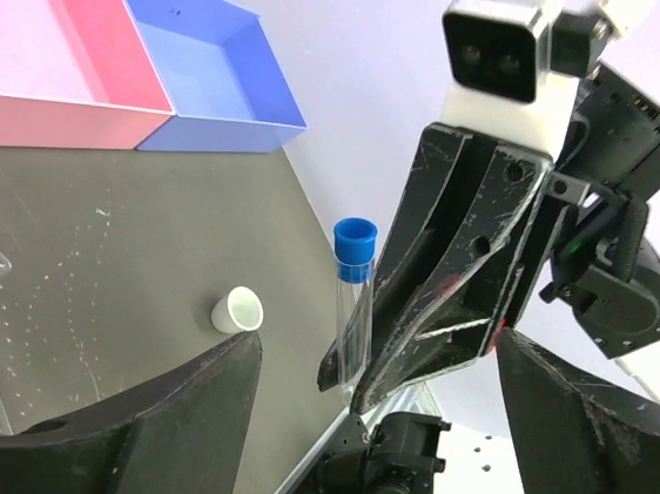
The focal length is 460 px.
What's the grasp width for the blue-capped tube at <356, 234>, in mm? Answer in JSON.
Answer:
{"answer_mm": 12}
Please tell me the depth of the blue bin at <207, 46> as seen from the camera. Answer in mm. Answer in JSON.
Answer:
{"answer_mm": 611}
